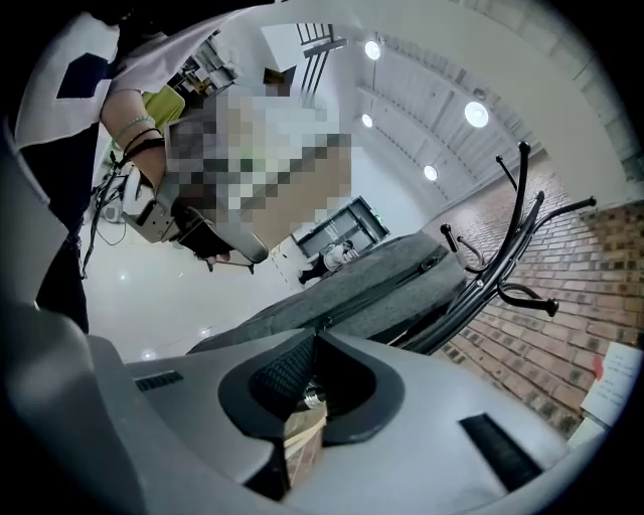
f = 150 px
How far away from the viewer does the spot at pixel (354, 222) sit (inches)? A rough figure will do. about 195 in
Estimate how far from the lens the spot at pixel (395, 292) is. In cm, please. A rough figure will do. about 13 cm
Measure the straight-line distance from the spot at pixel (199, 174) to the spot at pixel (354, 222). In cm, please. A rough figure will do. about 511 cm
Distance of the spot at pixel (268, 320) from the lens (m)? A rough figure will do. about 0.15 m
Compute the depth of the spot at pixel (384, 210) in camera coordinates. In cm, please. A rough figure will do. about 467 cm
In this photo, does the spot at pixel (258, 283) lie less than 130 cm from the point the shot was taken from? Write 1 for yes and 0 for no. 0
